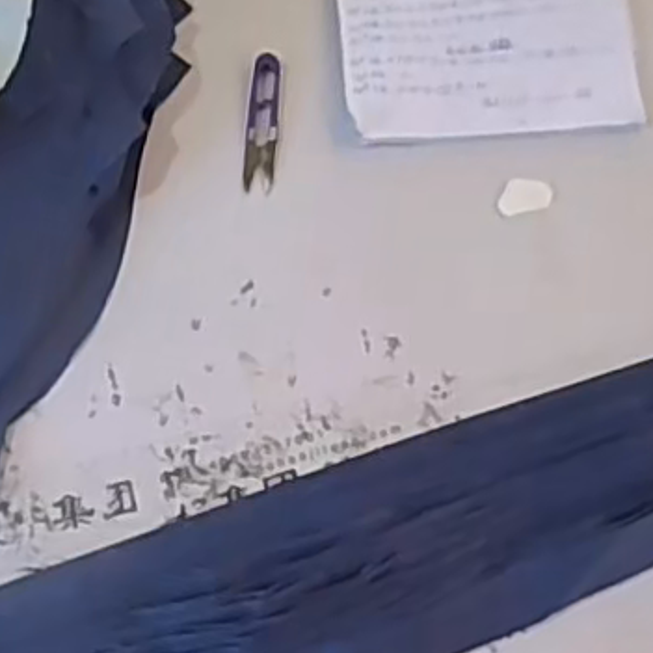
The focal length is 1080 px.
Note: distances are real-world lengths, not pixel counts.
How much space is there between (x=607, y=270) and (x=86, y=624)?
0.407 metres

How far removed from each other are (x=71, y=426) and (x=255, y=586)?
16.6 centimetres

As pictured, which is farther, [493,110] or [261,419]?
[493,110]

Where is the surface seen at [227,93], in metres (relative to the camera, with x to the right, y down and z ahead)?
(-0.071, -0.167, 0.779)

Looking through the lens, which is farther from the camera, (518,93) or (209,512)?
(518,93)

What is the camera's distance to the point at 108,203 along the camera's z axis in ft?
2.401

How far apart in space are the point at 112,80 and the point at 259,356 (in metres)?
0.205

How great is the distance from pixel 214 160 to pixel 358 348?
0.557 feet

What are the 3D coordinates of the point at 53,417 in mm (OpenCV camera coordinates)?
(-177, 59, 692)

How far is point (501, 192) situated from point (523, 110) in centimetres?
6.6

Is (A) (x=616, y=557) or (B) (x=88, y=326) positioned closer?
(A) (x=616, y=557)

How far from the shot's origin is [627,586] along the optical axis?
651 millimetres

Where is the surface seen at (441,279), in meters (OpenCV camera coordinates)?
(0.078, -0.031, 0.732)

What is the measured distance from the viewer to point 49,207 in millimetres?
691

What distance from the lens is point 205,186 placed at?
752 millimetres

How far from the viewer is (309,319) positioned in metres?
0.723

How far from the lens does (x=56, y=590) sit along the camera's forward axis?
648 millimetres

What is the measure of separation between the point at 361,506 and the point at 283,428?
0.076m

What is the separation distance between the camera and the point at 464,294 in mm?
728

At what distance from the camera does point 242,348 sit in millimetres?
715

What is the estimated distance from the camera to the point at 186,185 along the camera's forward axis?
752mm
